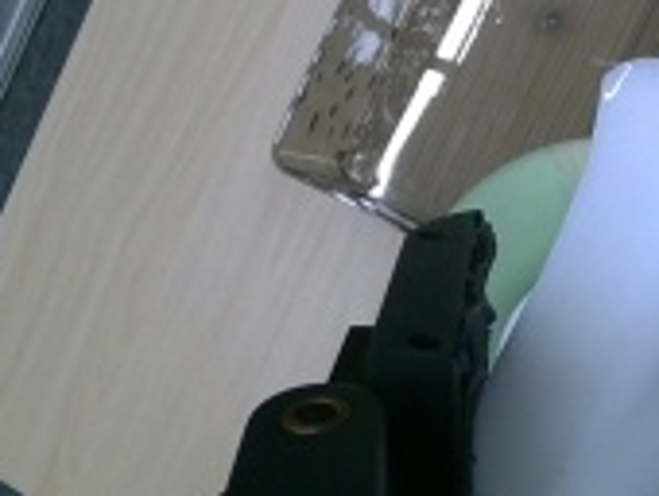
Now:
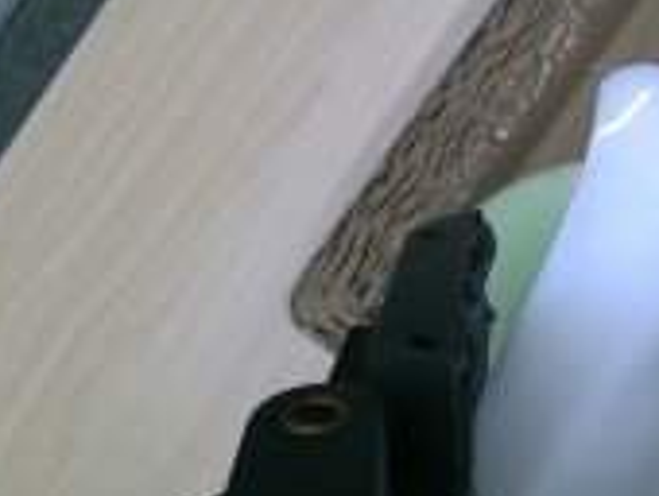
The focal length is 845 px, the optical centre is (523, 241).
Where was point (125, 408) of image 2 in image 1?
[174, 284]
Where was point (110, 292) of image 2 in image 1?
[147, 195]
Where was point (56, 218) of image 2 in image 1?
[96, 145]
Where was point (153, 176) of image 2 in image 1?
[165, 98]
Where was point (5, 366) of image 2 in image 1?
[77, 267]
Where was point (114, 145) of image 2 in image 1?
[131, 80]
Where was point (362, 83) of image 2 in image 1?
out of view
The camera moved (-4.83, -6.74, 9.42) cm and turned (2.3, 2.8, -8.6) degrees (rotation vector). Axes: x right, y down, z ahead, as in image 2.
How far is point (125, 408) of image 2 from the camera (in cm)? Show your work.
Match in image 1: (174, 284)
Lens distortion: small
Corrected for the turn = (174, 284) rotated by (-2.3, -2.8, 8.6) degrees = (119, 262)
Shift in y = 262 - 408 = -146 px
Pixels from centre = 262 - 241 = 21 px
Depth = (focal length · move down - pixels from centre · move ahead) / shift = (845 · (-6.74) - 21 · 9.42) / (-146) = (-5695.3 - 197.82) / (-146) = -5893.12 / (-146) = 40.4 cm
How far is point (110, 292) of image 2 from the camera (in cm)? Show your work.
Match in image 1: (147, 195)
Lens distortion: small
Corrected for the turn = (147, 195) rotated by (-2.3, -2.8, 8.6) degrees = (107, 168)
Shift in y = 168 - 292 = -124 px
Pixels from centre = 168 - 241 = -73 px
Depth = (focal length · move down - pixels from centre · move ahead) / shift = (845 · (-6.74) - (-73) · 9.42) / (-124) = (-5695.3 - (-687.66)) / (-124) = -5007.64 / (-124) = 40.4 cm
